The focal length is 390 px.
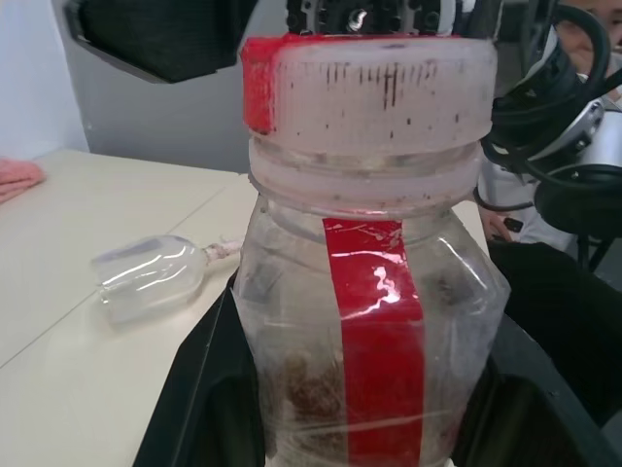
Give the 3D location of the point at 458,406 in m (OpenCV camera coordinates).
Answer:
(0.023, 0.027, 0.061)

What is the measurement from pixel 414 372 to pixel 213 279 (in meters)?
0.346

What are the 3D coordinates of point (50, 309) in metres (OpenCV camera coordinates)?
(-0.241, 0.069, 0.349)

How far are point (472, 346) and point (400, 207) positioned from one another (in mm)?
24

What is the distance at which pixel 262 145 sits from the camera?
0.061 meters

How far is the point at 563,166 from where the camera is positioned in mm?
245

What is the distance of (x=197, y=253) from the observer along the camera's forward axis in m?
0.374

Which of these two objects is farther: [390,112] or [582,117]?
[582,117]

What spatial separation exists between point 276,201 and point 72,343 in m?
0.332

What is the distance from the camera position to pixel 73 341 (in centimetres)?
31.6

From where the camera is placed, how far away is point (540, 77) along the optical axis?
0.208 meters

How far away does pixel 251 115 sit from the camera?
0.199 ft

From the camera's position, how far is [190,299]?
1.175ft

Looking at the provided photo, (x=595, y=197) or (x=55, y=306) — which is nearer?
(x=595, y=197)

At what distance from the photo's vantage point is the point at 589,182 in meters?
0.238

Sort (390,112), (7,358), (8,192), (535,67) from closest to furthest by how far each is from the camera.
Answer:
(390,112) < (535,67) < (7,358) < (8,192)

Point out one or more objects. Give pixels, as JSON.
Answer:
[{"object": "wine glass", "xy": [150, 276]}]

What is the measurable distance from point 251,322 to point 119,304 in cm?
33.1
